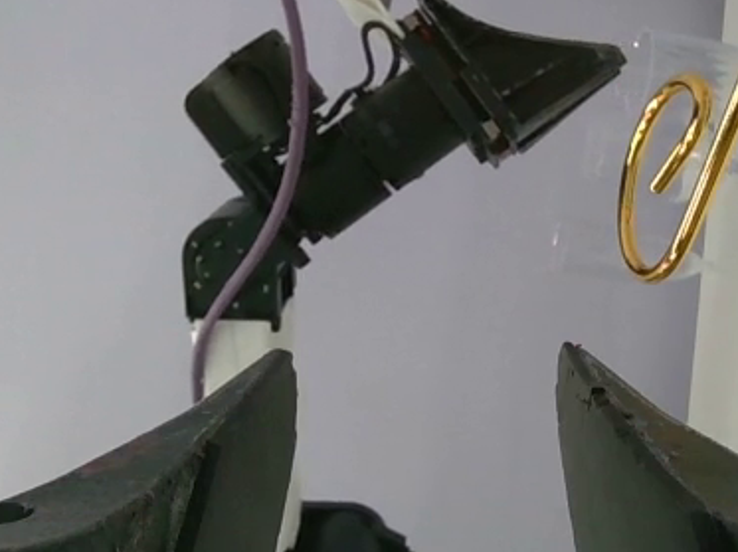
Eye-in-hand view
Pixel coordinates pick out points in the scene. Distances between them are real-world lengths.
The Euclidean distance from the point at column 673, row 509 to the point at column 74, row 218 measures nine hundred forty-five millimetres.
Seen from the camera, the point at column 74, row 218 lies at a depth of nine hundred forty millimetres.
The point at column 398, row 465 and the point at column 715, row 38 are six hundred forty-seven millimetres apart.
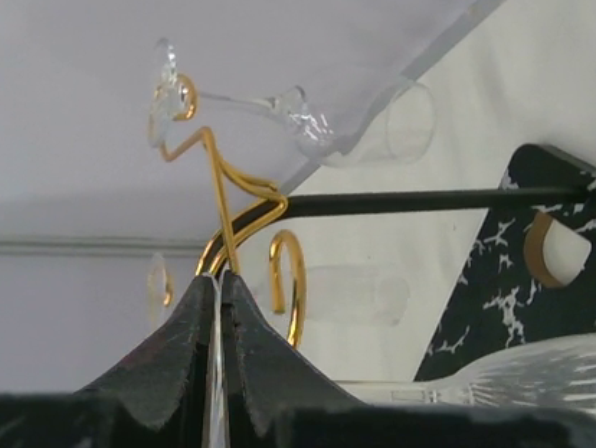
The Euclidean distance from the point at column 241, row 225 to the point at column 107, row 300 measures eight hundred fifty-one millimetres.
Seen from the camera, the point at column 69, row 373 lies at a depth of nine hundred ninety-eight millimetres.
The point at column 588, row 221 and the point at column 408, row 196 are one hundred forty-one millimetres apart.
